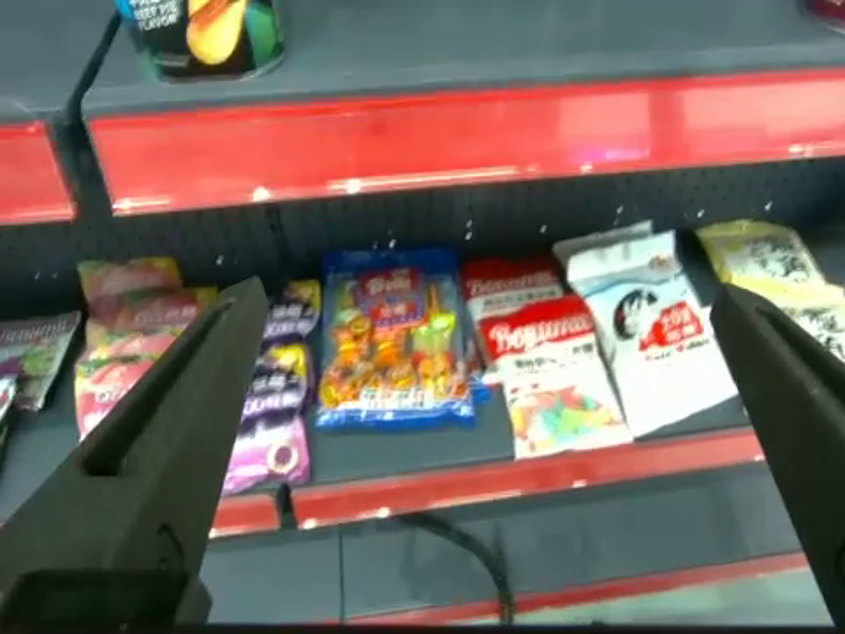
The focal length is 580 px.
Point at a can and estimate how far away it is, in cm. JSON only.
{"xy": [206, 37], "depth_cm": 23.6}
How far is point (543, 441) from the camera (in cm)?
59.8
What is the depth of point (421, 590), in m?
0.896
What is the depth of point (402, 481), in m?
0.581
